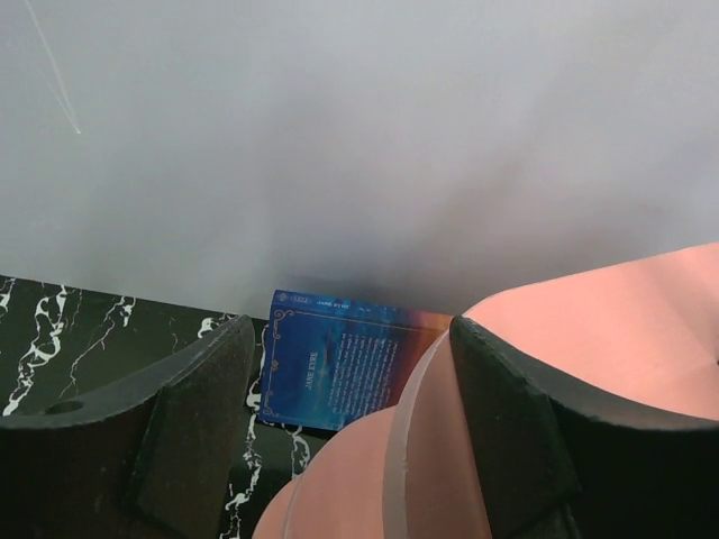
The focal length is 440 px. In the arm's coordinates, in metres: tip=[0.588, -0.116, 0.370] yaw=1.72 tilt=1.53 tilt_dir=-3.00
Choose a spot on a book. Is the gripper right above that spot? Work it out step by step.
Book: at (340, 356)
Spot straight below the gripper: (355, 331)
Error right in the picture ≈ 0.068 m (measured in the arm's xy plane; from this camera angle, the point appears left of the landing spot)
Error up in the picture ≈ 0.122 m (measured in the arm's xy plane; from this camera angle, the point appears below the landing spot)
Picture right, in the arm's axes = (cos(yaw), sin(yaw)) = (cos(1.72), sin(1.72)) = (-0.149, 0.989)
Picture up, in the arm's axes = (-sin(yaw), cos(yaw)) = (-0.989, -0.149)
Move = error right · picture right + error up · picture up = 0.068 · (-0.149, 0.989) + 0.122 · (-0.989, -0.149) = (-0.131, 0.049) m
Target = tip + move = (0.588, -0.116) + (-0.131, 0.049) = (0.457, -0.067) m
Length of the move = √((-0.131)² + 0.049²) = 0.140 m
Lined up (within 0.02 m)? 0.140 ≥ 0.02, so no
